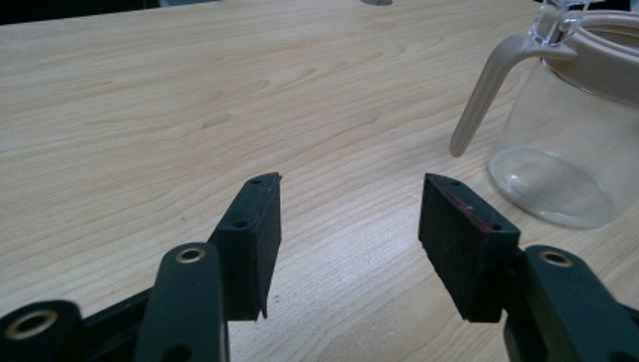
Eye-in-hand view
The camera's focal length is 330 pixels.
The camera is separated from the spot at 74,148 by 0.210 meters.
Measured from the camera, the spot at 416,65 is 0.326 meters away.
The camera's distance to the spot at 294,130 comes out to 0.238 meters.
In this photo, of the spot at 365,36 and the spot at 279,106, the one closer to the camera is the spot at 279,106.
The camera is separated from the spot at 21,174 by 0.191 meters.
